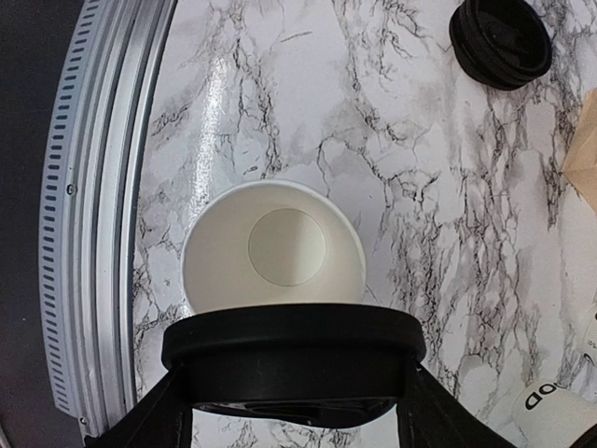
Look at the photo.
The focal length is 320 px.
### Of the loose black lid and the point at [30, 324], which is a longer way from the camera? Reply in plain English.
Depth comparison of the loose black lid and the point at [30, 324]: the farther is the point at [30, 324].

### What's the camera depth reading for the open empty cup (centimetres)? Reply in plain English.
The distance between the lens and the open empty cup is 25.2 cm.

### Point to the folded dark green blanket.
I don't see the folded dark green blanket anywhere in the frame.

